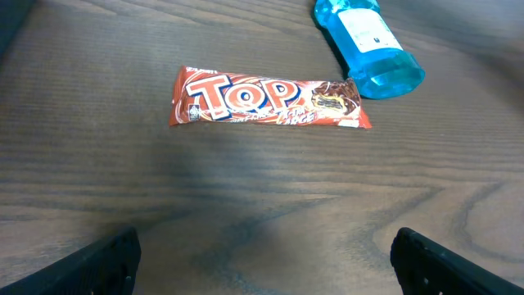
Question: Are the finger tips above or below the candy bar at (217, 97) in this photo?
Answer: below

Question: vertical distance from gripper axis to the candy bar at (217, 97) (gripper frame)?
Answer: up: 17 mm

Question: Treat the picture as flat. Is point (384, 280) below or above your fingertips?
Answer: below

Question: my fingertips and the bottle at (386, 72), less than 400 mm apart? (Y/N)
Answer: Y

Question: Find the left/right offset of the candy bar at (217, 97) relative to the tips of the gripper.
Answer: left: 36 mm

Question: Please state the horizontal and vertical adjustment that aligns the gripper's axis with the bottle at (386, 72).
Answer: right: 115 mm and up: 27 mm

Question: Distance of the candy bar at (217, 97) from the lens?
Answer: roughly 207 mm

